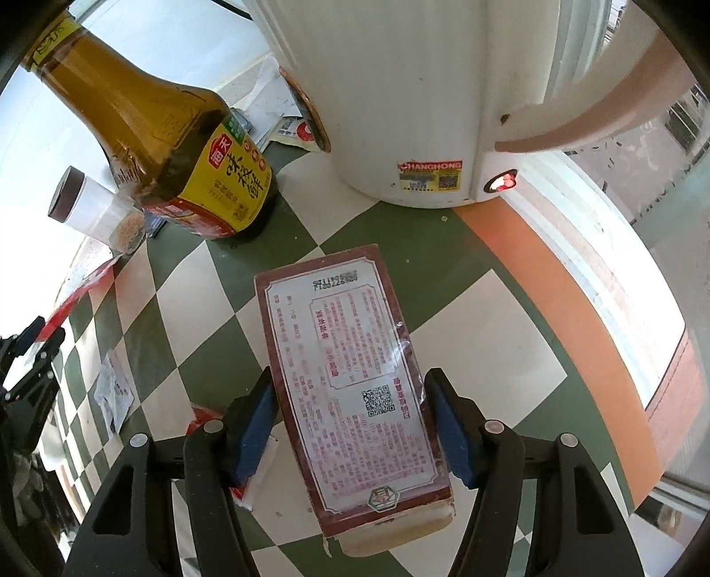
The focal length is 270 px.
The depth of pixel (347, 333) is 10.7 cm.
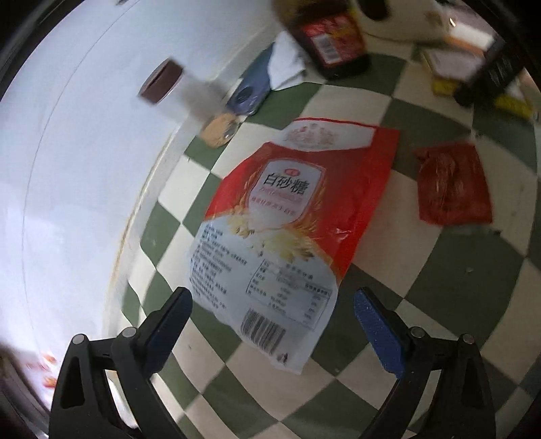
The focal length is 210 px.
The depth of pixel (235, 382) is 18.0 cm.
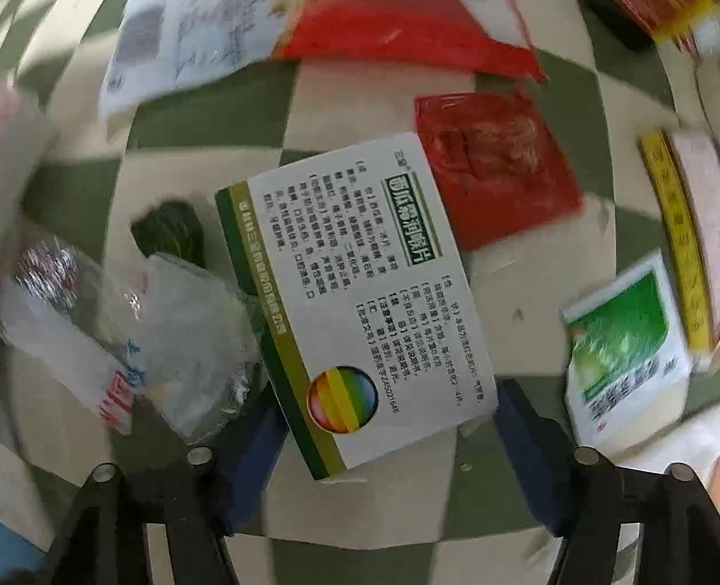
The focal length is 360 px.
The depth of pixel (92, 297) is 12.9 cm.
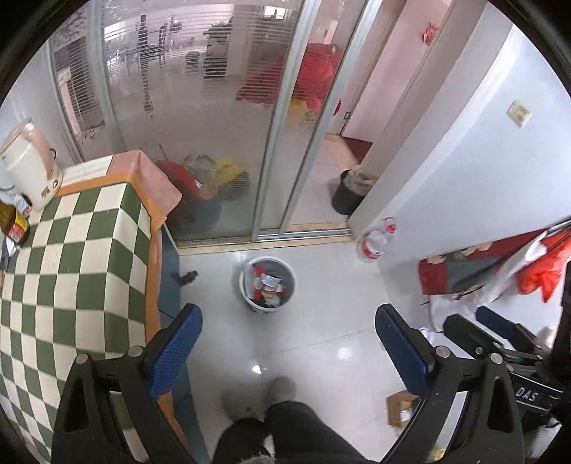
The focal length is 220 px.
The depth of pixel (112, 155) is 42.6 cm.
